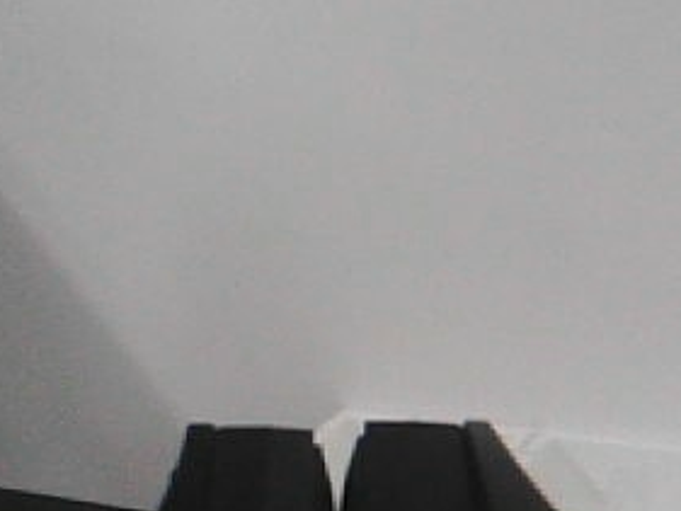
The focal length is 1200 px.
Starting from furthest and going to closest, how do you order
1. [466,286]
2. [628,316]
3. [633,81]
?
[466,286]
[628,316]
[633,81]

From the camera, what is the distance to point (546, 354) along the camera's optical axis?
2.584ft

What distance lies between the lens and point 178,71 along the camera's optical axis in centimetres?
87.3

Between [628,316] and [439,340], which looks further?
[439,340]

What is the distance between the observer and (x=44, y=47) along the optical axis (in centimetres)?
93.7

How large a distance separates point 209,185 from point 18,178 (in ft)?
0.666

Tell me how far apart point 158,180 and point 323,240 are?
0.497 ft

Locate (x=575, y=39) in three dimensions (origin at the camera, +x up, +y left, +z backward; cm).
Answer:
(12.8, -13.9, -70.7)

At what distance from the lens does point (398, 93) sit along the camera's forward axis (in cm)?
78.1

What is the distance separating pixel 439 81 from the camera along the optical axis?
76.3 cm

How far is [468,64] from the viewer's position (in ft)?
2.453

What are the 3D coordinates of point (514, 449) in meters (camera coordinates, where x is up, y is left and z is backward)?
(-0.127, -0.115, -0.798)

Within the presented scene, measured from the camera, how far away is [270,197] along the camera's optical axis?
2.843 feet

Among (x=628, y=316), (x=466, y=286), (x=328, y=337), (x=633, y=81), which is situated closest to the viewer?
(x=633, y=81)

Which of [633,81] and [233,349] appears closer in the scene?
[633,81]

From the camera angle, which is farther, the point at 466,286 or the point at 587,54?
the point at 466,286

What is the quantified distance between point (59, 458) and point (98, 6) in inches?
16.86

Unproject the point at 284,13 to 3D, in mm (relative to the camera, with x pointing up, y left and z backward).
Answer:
(166, 38, -808)

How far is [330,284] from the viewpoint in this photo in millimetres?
864

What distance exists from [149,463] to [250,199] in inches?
11.21

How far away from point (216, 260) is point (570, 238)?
0.289 meters

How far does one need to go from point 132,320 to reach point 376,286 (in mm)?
245

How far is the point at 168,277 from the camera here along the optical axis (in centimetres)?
94.8
